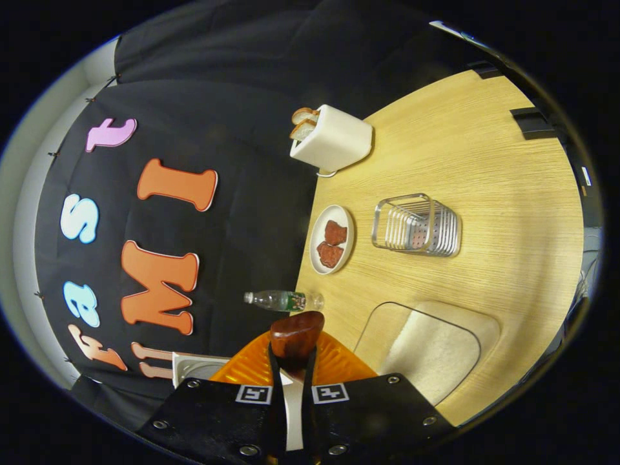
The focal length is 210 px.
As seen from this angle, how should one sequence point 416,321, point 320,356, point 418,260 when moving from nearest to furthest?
point 320,356
point 416,321
point 418,260

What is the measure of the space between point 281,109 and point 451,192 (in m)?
0.716

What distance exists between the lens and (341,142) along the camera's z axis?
1.368ft

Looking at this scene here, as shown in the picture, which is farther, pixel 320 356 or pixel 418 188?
pixel 418 188

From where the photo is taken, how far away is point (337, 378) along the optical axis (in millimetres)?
73

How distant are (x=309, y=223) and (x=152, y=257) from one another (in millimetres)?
605

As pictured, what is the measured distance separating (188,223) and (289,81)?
2.322 feet

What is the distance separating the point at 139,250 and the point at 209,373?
518 millimetres

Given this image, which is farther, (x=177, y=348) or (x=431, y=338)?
(x=177, y=348)

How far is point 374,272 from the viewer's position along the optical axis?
16.36 inches

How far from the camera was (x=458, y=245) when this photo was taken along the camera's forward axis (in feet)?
0.793

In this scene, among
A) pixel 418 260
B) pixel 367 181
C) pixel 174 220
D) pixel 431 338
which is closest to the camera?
pixel 431 338

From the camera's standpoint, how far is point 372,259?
0.428m

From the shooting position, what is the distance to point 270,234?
0.742m

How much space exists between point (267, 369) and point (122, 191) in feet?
2.645

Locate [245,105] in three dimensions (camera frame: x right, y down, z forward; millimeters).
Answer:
(-232, -561, 631)

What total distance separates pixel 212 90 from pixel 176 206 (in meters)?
0.561

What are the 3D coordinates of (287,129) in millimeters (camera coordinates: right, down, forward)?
(-79, -454, 709)

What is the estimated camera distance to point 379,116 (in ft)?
1.476

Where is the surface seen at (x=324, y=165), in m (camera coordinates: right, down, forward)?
(0.044, -0.214, 0.558)

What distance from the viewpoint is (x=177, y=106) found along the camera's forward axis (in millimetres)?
534

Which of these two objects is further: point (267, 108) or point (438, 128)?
point (267, 108)

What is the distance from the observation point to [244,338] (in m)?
0.722
